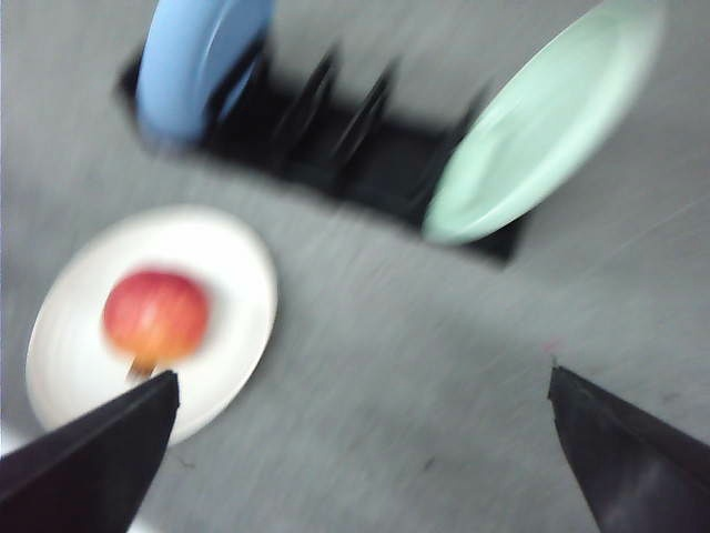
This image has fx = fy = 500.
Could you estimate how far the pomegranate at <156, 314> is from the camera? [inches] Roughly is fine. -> About 14 inches.
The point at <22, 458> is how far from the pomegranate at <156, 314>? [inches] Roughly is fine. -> About 12 inches.
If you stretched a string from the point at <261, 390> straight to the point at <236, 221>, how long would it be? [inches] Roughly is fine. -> About 7 inches.
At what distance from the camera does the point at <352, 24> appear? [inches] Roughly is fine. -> About 24 inches.
